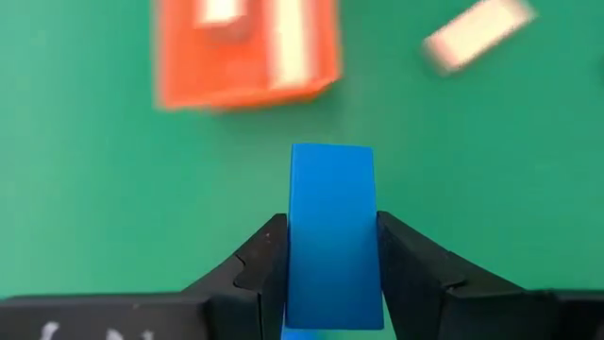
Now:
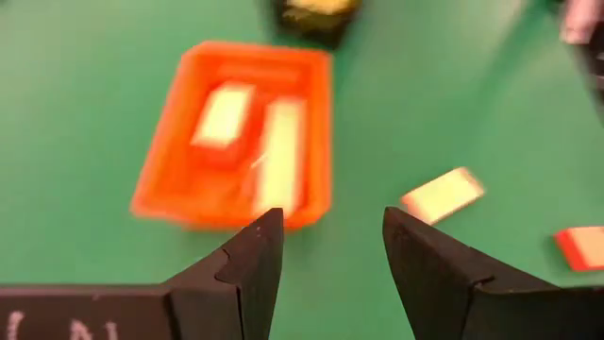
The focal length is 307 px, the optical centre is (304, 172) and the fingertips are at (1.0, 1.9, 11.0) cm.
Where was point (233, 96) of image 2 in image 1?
out of view
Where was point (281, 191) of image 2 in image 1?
[293, 63]
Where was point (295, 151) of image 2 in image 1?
[301, 14]
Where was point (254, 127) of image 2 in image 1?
out of view
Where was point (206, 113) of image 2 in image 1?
out of view
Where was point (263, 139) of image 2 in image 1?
[267, 5]
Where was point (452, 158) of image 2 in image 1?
out of view
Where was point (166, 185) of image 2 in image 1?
[182, 78]
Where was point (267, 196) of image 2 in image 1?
[282, 72]
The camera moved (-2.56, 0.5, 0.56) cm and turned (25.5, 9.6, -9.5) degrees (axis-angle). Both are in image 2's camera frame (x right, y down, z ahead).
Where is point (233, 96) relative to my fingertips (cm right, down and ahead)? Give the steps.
Match in image 1: out of view, so can't triangulate
Depth by eye ≈ 26.3 cm
Right of the camera = (x - centre x) * depth / focal length = (233 - 304) * 26.3 / 307 = -6.1 cm
Down from the camera = (y - centre y) * depth / focal length = (96 - 172) * 26.3 / 307 = -6.5 cm
From the fingertips = (right, down, depth) - fingertips = (-6.1, -6.5, 26.3) - (1.0, 1.9, 11.0) = (-7.1, -8.4, 15.3) cm
Between the fingers? no
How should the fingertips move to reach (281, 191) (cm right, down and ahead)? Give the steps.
Match in image 1: (293, 63)
Lens distortion: small
With the camera's turn undone = (293, 63) rotated by (-25.5, -9.6, 9.5) degrees = (249, 199)
Parallax in x = 249 - 281 = -32 px
Pixels from centre = 249 - 304 = -55 px
Depth = (focal length * move right - pixels from centre * move ahead) / parallax = (307 * (-2.56) - (-55) * 0.56) / (-32) = (-785.92 - (-30.8)) / (-32) = -755.12 / (-32) = 23.6 cm
Right of the camera = (x - centre x) * depth / focal length = (281 - 304) * 23.6 / 307 = -1.8 cm
Down from the camera = (y - centre y) * depth / focal length = (191 - 172) * 23.6 / 307 = 1.5 cm
From the fingertips = (right, down, depth) - fingertips = (-1.8, 1.5, 23.6) - (1.0, 1.9, 11.0) = (-2.8, -0.4, 12.6) cm
Between the fingers? no
